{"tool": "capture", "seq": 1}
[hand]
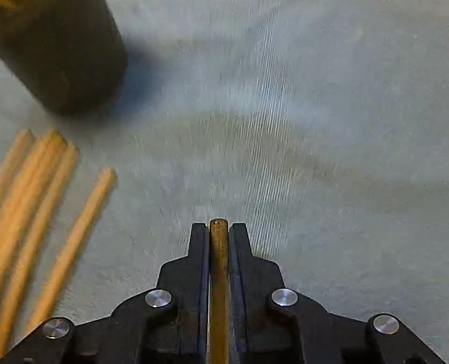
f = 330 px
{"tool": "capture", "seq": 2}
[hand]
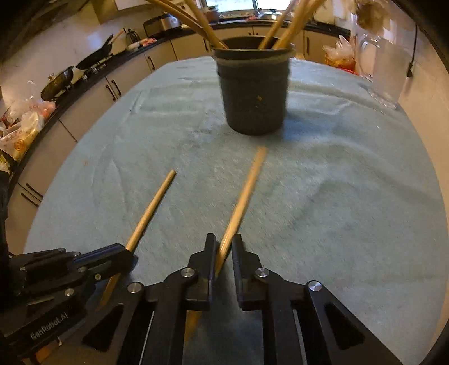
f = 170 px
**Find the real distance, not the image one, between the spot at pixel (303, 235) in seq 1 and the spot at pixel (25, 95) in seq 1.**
8.5 inches

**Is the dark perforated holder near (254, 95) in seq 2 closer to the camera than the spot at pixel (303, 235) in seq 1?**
Yes

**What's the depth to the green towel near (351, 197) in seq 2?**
4.9 inches

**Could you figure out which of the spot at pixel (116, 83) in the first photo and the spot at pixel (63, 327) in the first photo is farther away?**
The spot at pixel (116, 83) in the first photo

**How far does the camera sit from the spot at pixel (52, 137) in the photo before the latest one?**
7.6 inches

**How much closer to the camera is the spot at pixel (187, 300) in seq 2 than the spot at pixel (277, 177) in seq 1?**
4.3 inches

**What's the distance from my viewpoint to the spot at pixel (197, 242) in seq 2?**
5.2 inches

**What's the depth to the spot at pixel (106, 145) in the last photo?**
9.2 inches

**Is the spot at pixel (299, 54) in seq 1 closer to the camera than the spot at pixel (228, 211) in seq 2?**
No

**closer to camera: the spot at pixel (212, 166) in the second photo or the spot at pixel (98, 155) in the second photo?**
The spot at pixel (212, 166) in the second photo

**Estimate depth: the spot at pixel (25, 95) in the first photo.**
8.3 inches

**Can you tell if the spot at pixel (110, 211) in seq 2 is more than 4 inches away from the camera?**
Yes

